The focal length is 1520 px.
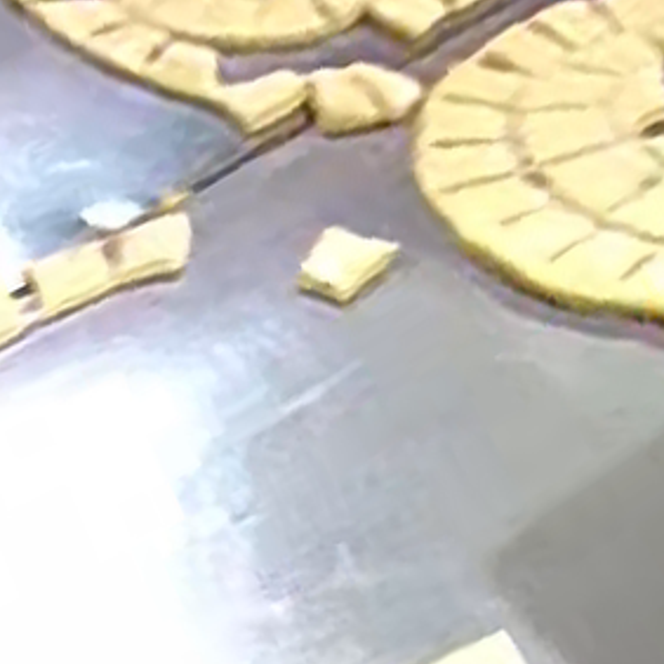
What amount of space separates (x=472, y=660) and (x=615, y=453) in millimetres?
142

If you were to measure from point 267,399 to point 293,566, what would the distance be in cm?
10.0

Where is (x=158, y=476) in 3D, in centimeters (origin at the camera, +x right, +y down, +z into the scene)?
(-8.2, 6.8, 71.4)

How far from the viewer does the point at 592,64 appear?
92.3 centimetres

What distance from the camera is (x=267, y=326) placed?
2.557ft

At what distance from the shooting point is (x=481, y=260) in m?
0.81

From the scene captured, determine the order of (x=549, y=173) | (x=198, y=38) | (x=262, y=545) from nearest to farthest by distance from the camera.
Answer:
(x=262, y=545), (x=549, y=173), (x=198, y=38)

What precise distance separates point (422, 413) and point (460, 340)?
51mm

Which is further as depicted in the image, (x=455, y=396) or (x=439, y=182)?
(x=439, y=182)

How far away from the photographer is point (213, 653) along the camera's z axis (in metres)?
0.64

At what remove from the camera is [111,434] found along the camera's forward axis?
0.73 m

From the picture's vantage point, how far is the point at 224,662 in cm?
64.0

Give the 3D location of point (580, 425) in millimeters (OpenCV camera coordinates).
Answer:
(116, 44, 729)

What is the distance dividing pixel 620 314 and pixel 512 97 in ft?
0.61

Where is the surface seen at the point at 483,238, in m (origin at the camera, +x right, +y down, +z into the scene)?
(0.080, -0.049, 0.825)

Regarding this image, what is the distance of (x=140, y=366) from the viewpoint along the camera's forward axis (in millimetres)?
768

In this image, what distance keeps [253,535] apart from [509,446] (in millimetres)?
129

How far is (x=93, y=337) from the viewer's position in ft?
2.59

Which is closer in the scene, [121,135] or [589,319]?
[589,319]

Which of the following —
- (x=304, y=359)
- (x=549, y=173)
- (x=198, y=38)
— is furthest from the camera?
(x=198, y=38)

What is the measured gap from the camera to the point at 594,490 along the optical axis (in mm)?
719

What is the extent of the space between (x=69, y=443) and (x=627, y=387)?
0.27 meters

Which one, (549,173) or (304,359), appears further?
(549,173)
